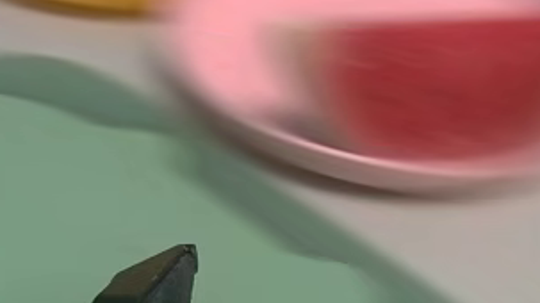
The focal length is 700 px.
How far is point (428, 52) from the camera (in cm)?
24.6
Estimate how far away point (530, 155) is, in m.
0.26
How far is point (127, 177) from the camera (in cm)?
26.5
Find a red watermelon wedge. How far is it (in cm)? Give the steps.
Location: (409, 90)
Edges: (466, 20), (475, 156)
Span in pixels = sqrt((475 - 466)**2 + (156 - 20)**2) = 136 px
Physical span ~ 5.0 cm
Depth = focal length * physical span / span in pixels = 700 * 5.0 / 136 = 25.7 cm
